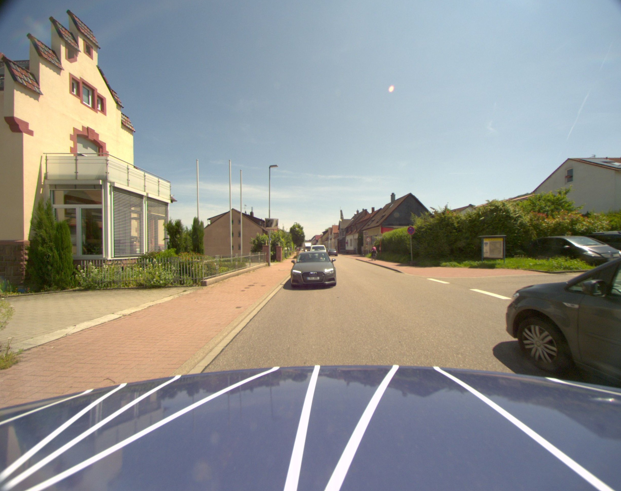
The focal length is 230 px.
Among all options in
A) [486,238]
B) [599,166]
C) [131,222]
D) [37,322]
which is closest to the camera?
[37,322]

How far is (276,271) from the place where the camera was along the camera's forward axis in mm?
16230

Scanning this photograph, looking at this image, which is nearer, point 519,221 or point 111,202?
point 111,202

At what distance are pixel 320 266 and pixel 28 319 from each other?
8.05 m

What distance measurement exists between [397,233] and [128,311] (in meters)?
22.3

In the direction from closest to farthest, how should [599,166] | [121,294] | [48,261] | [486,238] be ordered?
[121,294] → [48,261] → [486,238] → [599,166]

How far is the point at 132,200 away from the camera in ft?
42.1

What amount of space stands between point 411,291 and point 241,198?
1296cm

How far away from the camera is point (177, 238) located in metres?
11.4

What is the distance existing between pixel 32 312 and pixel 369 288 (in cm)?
1027

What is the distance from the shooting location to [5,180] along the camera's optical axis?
977 centimetres

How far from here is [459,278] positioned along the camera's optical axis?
10.9 m

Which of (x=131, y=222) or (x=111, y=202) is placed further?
(x=131, y=222)

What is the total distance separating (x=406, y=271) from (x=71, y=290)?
54.8 ft

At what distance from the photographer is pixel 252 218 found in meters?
52.6

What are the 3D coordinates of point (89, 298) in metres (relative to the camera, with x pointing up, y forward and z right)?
(-1.83, 8.29, -7.63)

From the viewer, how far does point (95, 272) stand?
9335mm

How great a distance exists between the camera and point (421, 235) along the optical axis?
55.7 ft

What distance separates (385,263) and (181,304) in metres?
17.5

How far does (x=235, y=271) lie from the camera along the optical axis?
13877mm

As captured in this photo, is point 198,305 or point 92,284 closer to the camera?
point 198,305

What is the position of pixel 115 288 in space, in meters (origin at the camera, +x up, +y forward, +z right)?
(-1.65, 9.16, -7.45)

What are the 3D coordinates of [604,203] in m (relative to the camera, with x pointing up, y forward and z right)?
(5.51, 29.14, 38.54)
